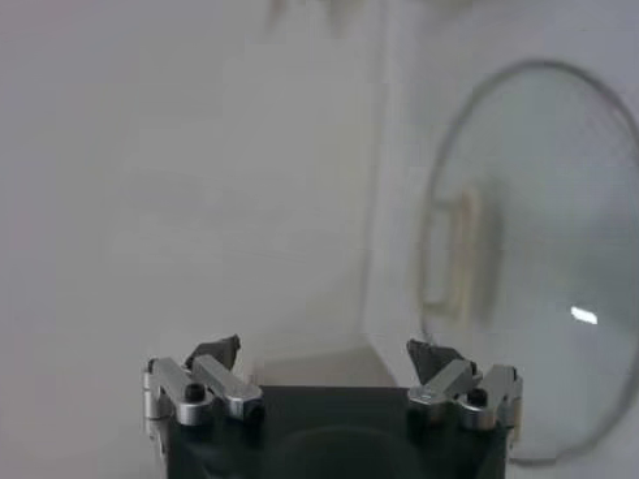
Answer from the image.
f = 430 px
[request] I want to know how far the spot at pixel 583,188 is from the camera. Give it in m.
[reply] 0.268 m
[request] How much is the distance from the spot at pixel 405,186 to the spot at pixel 20,90? Give it in m.
[reply] 0.590 m
[request] Is distance camera to the spot at pixel 27,130 smaller than 0.27 m? Reply YES or NO.
[reply] NO
[request] Please report the distance between the lens and the spot at pixel 405,186. Give it in m.
[reply] 0.562 m
[request] Need to know if the spot at pixel 592,332 is further from the camera than the spot at pixel 20,90. Reply YES or NO.
[reply] NO
